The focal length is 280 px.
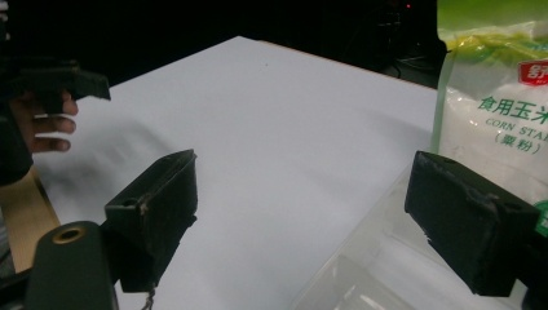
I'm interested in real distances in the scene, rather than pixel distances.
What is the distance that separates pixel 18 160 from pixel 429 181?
10.90 inches

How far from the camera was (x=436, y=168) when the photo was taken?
82 mm

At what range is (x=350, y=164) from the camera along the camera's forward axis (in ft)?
1.09

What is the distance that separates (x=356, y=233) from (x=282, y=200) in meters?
0.11

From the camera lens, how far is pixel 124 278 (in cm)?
6.6

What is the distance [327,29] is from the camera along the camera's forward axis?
154.9cm

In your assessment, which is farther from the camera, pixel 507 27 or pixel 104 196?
pixel 104 196

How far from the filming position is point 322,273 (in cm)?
18.3

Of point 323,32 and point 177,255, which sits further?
point 323,32

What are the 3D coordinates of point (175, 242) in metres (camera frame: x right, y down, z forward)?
(-0.027, 0.024, 0.076)

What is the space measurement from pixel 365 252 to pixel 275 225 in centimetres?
8.8

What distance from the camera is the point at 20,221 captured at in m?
0.34

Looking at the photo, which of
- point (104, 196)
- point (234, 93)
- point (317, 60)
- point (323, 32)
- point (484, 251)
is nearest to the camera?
point (484, 251)

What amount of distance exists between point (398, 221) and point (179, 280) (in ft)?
0.66

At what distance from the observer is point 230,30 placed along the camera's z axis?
0.96 metres

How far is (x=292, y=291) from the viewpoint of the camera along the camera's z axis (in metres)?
0.23

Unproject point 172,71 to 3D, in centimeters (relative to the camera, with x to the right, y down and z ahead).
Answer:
(-21.3, -17.5, 59.1)

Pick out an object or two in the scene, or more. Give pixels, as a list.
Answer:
- clear plastic tray (361,277)
